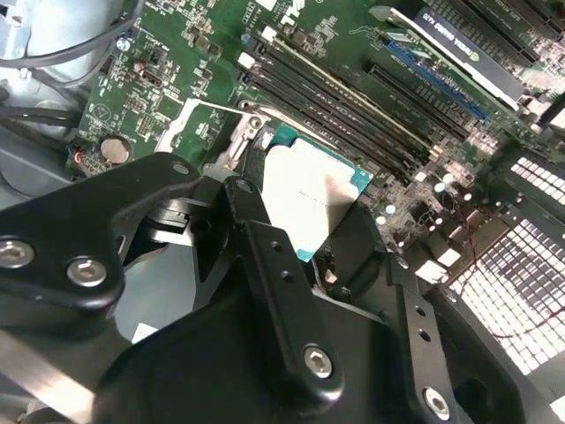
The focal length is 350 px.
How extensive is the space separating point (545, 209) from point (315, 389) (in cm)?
23.5

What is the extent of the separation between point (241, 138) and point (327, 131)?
0.064m

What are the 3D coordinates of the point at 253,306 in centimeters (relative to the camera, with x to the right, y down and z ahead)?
(-0.6, 2.1, 7.5)

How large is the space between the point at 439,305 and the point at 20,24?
0.669ft

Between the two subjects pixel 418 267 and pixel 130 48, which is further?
pixel 418 267

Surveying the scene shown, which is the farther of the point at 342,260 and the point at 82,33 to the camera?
the point at 82,33

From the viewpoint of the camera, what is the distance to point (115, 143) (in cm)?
25.6

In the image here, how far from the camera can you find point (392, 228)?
0.992 ft

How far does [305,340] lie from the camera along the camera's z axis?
65 mm

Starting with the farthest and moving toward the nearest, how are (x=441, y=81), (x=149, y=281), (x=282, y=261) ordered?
(x=149, y=281) > (x=441, y=81) > (x=282, y=261)

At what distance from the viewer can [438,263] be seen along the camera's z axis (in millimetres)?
287

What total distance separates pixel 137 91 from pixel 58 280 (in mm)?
219

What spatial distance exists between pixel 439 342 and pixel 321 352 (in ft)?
0.123

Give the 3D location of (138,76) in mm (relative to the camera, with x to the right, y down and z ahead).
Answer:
(-99, -92, 239)

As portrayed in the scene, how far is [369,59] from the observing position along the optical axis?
0.773 ft

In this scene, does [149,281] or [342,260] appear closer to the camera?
[342,260]

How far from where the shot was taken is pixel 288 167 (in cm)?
14.0

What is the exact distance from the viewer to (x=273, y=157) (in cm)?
13.8

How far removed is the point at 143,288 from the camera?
0.235 meters

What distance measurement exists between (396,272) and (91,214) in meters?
0.088

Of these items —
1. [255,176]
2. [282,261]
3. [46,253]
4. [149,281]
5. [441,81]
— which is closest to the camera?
[46,253]

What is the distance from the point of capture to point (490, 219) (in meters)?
0.279

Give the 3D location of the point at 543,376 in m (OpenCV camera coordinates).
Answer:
(0.150, 0.096, 0.198)
